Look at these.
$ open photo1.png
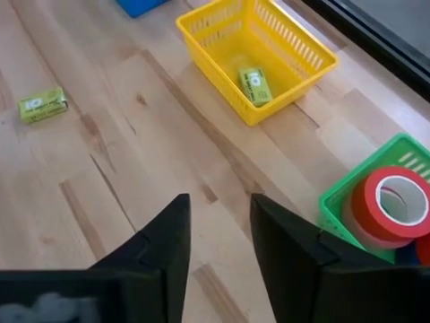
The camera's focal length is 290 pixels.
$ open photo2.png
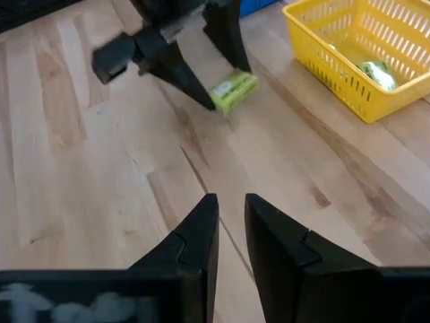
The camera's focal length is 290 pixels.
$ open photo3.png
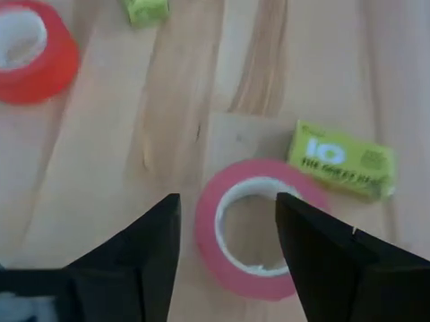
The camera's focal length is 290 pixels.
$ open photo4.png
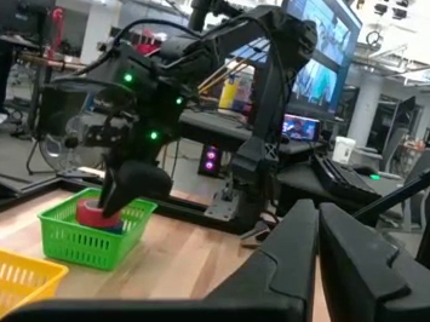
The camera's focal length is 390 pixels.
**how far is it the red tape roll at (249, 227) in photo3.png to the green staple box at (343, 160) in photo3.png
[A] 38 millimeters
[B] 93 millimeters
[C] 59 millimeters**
C

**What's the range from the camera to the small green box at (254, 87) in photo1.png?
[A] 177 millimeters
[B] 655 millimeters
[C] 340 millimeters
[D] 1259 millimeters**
C

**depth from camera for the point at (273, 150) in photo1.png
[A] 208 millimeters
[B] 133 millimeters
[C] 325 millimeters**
C

